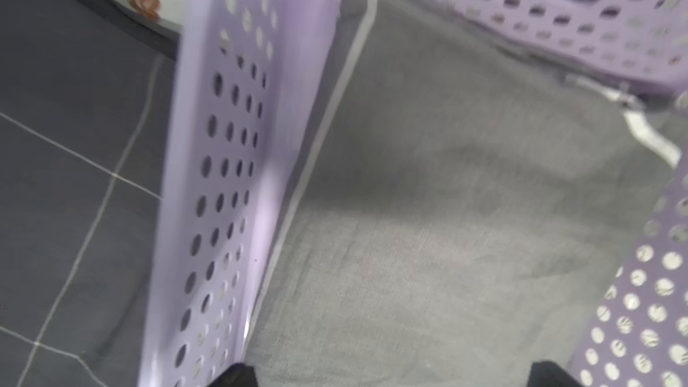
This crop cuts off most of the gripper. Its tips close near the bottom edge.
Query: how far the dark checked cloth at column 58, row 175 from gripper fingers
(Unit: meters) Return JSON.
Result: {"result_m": 0.202}
